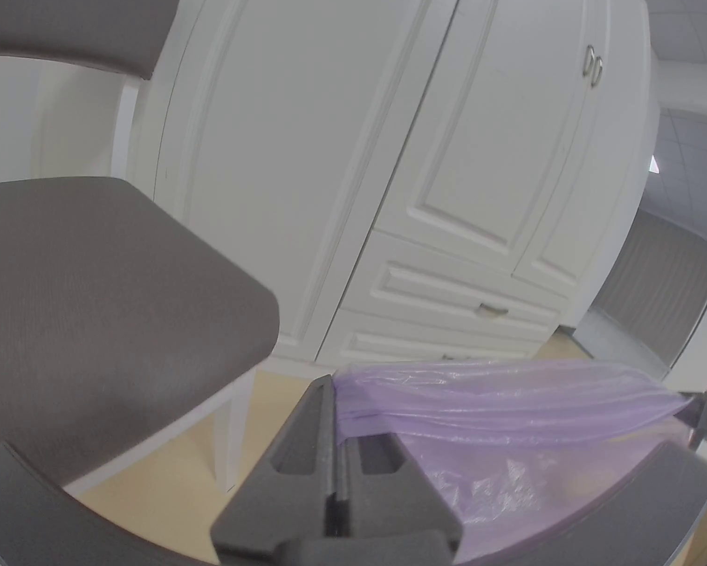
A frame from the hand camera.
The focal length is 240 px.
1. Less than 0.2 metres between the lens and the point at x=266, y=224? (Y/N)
N
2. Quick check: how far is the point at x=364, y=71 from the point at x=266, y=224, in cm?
I get 30.3 centimetres.
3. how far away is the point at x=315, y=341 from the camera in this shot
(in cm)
Maybe 55.5 centimetres.
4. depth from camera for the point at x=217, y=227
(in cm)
38.2 centimetres, roughly.
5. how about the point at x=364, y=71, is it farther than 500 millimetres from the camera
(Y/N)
N
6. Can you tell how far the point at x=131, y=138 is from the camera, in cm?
About 26.6 centimetres.
